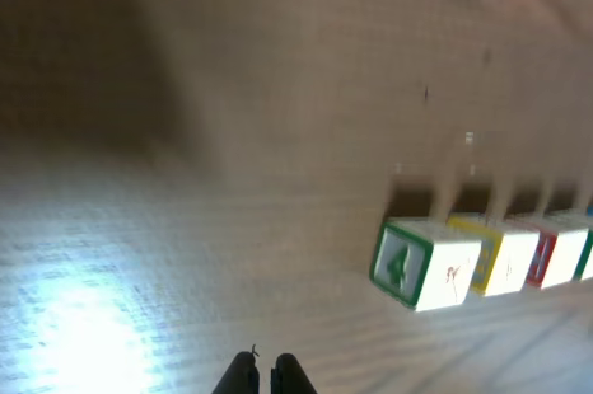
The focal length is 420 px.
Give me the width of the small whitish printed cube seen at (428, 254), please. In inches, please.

Around 1.6 in across.

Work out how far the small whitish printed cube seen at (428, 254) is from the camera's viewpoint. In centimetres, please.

The camera is 16.1 cm from the small whitish printed cube seen at (428, 254).

